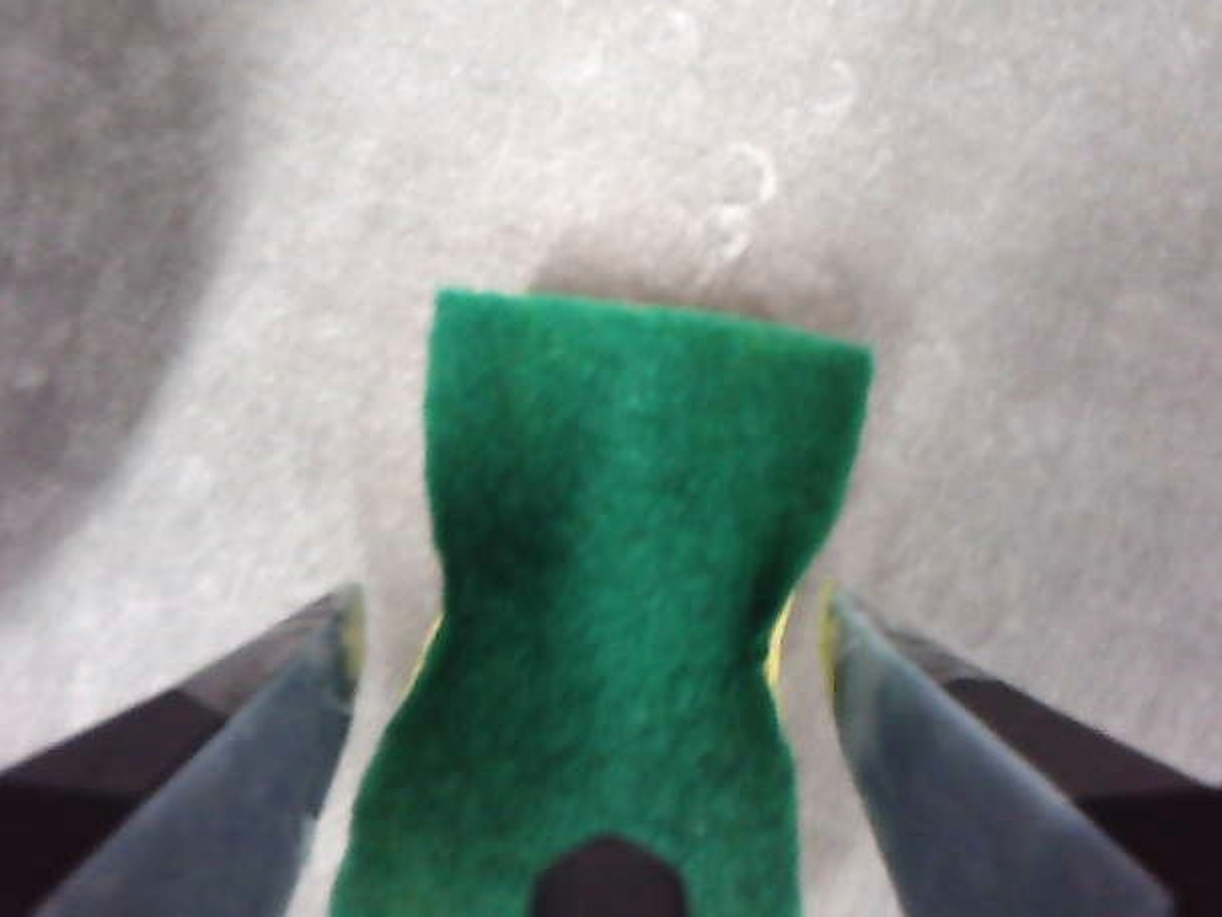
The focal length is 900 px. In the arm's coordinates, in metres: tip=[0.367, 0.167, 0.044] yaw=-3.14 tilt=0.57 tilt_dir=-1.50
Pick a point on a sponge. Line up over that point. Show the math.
Sponge: at (640, 465)
Where the gripper would land: (594, 606)
Error right in the picture ~ 0.007 m
Error up in the picture ~ 0.020 m
Picture right, in the arm's axes = (cos(yaw), sin(yaw)) = (cos(-3.14), sin(-3.14)) = (-1.000, -0.002)
Picture up, in the arm's axes = (-sin(yaw), cos(yaw)) = (0.002, -1.000)
Move = error right * picture right + error up * picture up = 0.007 * (-1.000, -0.002) + 0.020 * (0.002, -1.000) = (-0.007, -0.020) m
New position = tip + move = (0.367, 0.167) + (-0.007, -0.020) = (0.360, 0.147) m
Distance to move = sqrt((-0.007)**2 + (-0.020)**2) = 0.021 m
Already lined up (within 0.02 m)? 0.021 >= 0.02, so no
